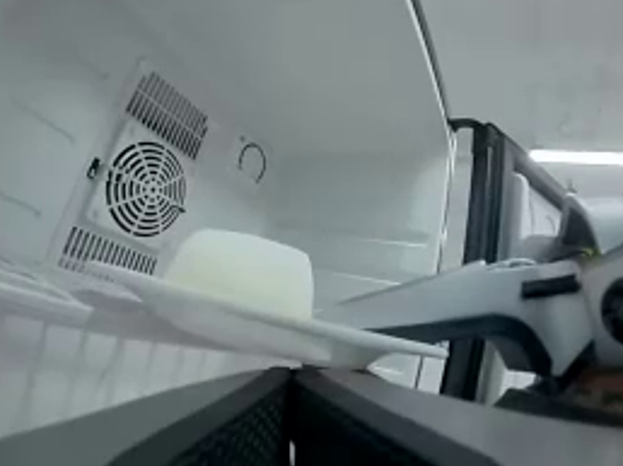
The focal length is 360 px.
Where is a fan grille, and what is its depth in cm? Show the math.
Pixel: (146, 179)
Endpoints: (144, 141), (144, 237)
Span in the image = 237 - 141 = 96 px
Physical span ≈ 8.2 cm
Distance from the camera = focal length × physical span / span in the image = 360 × 8.2 / 96 = 30.7 cm
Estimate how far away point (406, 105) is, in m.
0.325
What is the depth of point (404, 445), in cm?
6.3
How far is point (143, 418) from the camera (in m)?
0.073
